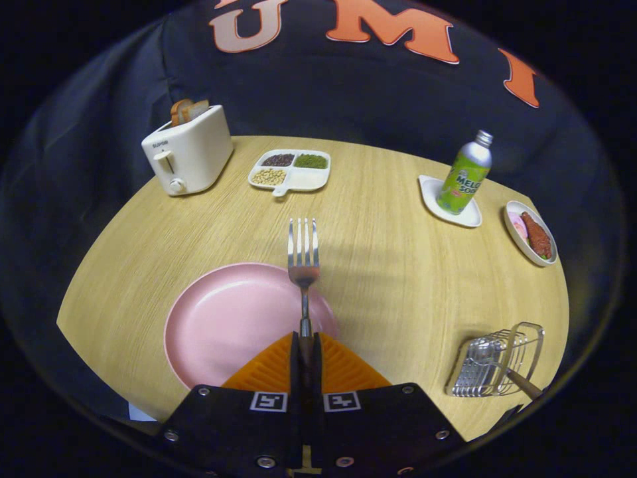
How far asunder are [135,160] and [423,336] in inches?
45.27

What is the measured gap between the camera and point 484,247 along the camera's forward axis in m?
0.313

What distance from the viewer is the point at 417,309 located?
24.8 cm

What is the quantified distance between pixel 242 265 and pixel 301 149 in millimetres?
432

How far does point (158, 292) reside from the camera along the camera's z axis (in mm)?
253

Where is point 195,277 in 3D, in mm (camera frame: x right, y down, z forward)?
(-178, 64, 276)

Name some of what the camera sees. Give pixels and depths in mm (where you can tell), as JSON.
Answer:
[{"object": "round wooden table", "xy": [394, 279], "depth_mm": 281}, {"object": "pink plate", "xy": [221, 318], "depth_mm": 230}, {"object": "wooden-handled utensil", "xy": [523, 384]}, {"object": "white toaster", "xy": [188, 156], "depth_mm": 328}, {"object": "wire cutlery holder", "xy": [494, 365]}, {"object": "green soda bottle", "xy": [464, 176], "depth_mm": 300}]

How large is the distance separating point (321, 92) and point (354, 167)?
33.4cm

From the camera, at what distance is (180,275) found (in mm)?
277

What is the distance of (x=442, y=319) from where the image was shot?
235mm

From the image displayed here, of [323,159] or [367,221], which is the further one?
[323,159]

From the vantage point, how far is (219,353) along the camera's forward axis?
20.1 cm

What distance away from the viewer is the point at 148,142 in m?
0.275

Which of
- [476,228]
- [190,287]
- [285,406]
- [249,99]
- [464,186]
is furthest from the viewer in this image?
[249,99]

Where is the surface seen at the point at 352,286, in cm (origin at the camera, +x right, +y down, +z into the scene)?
(4.4, 7.0, 27.4)

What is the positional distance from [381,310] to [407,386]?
0.194 meters

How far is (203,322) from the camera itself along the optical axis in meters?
0.223

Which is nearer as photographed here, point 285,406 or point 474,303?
point 285,406
